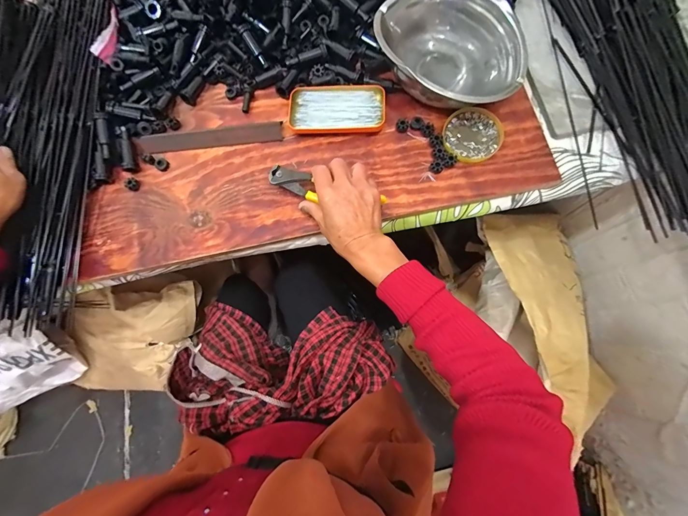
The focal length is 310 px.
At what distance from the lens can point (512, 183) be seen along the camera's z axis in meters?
0.445

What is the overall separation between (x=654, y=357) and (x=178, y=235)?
89.6 centimetres

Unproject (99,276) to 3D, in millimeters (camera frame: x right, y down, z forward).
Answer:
(-357, 26, 456)

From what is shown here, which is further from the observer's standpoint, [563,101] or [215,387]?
[215,387]

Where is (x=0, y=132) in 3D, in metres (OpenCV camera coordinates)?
(-0.513, -0.188, 0.466)

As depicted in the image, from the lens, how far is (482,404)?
0.825 ft

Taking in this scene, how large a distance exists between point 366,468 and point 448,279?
717 mm

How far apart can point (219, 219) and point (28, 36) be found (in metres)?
0.437

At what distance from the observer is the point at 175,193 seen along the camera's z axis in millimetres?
482

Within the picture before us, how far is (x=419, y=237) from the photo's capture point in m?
1.232

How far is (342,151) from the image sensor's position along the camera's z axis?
1.551 feet

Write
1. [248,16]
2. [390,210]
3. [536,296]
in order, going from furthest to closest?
[536,296], [248,16], [390,210]

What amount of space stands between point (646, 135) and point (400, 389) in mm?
913

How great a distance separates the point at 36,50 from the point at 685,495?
4.628ft

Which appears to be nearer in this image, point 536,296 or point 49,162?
point 49,162

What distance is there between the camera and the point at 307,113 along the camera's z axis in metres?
0.486

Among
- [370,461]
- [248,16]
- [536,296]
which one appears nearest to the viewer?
[370,461]

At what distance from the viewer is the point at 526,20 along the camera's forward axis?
0.518m

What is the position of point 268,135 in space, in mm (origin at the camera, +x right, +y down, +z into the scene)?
(-117, -191, 488)

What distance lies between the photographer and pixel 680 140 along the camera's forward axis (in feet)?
1.362

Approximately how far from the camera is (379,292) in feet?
1.130

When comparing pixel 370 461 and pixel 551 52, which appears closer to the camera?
pixel 370 461

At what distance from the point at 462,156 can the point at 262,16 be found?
39.1cm
